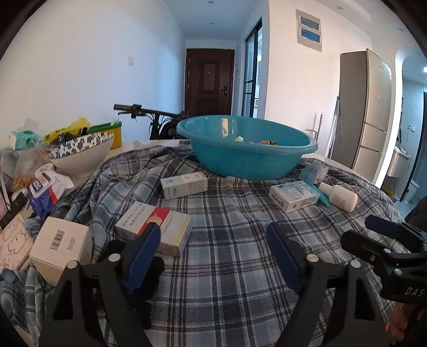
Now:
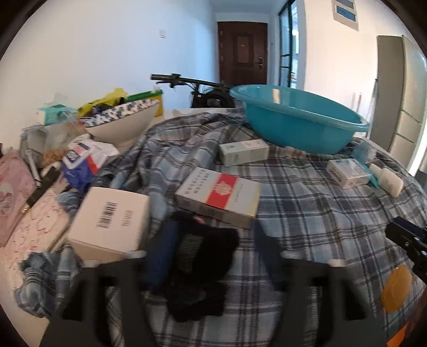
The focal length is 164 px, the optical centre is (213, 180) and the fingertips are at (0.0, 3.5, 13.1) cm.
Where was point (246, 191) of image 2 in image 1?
[174, 223]
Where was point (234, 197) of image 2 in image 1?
[163, 228]
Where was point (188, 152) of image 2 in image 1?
[132, 187]
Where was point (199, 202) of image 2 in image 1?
[133, 233]
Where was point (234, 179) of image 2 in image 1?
[166, 212]
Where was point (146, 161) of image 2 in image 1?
[95, 195]
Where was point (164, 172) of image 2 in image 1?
[107, 206]
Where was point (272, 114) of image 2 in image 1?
[212, 147]
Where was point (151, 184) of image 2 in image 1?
[95, 216]
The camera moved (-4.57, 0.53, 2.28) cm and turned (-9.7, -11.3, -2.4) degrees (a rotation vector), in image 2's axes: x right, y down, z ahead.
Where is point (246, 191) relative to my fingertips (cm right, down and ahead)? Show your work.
Same point in image 1: (174, 223)
Lens distortion: small
Without the rotation = (174, 223) rotated by (9.7, 11.3, 2.4) degrees = (207, 193)
Shift in x = 207 − 246 = -39 px
Pixels from centre = 207 − 213 = -6 px
Depth = (focal length × move right − pixels from centre × move ahead) / shift = (164 × (-4.57) − (-6) × 2.28) / (-39) = (-749.48 − (-13.68)) / (-39) = -735.8 / (-39) = 18.9 cm
Right of the camera = (x − centre x) × depth / focal length = (246 − 213) × 18.9 / 164 = 3.8 cm
Down from the camera = (y − centre y) × depth / focal length = (191 − 180) × 18.9 / 164 = 1.3 cm
Offset = (right, down, depth) − fingertips = (3.8, 1.3, 18.9) − (0.0, 3.5, 13.1) = (3.8, -2.2, 5.8) cm
Is that point where the fingertips would close? no
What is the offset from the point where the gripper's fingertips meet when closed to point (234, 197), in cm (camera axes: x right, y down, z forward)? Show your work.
Same point in image 1: (163, 228)
Lens distortion: too large to triangulate
Estimated depth ≈ 17.5 cm
Right of the camera = (x − centre x) × depth / focal length = (234 − 213) × 17.5 / 164 = 2.2 cm
Down from the camera = (y − centre y) × depth / focal length = (197 − 180) × 17.5 / 164 = 1.8 cm
Offset = (right, down, depth) − fingertips = (2.2, 1.8, 17.5) − (0.0, 3.5, 13.1) = (2.2, -1.7, 4.4) cm
Is that point where the fingertips would close? no
